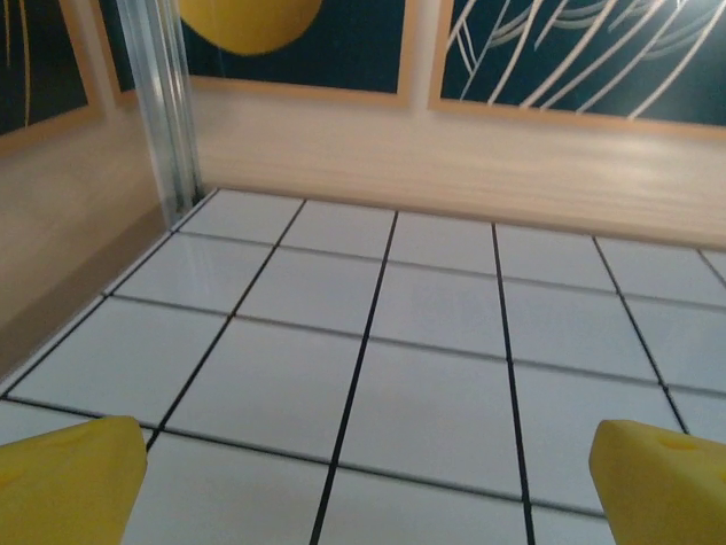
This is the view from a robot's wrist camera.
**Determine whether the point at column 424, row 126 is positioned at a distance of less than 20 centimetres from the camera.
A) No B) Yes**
A

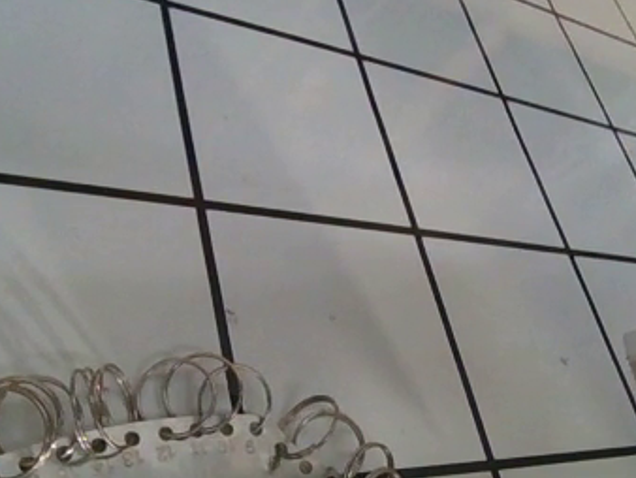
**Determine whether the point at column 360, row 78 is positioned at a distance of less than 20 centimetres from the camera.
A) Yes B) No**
B

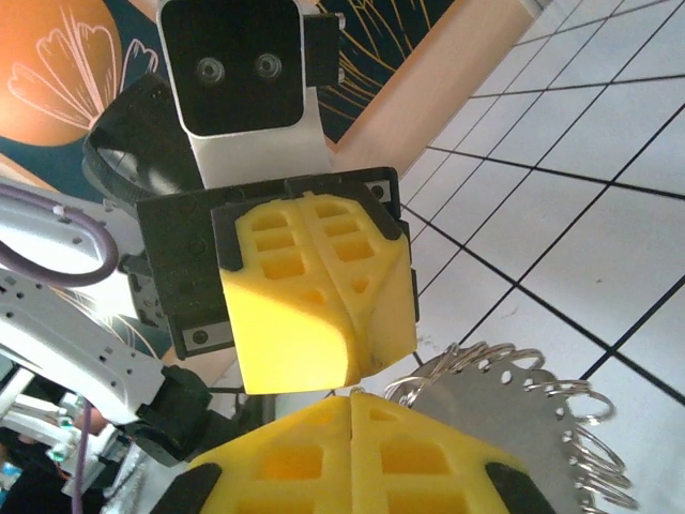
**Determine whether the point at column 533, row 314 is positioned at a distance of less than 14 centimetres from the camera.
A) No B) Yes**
A

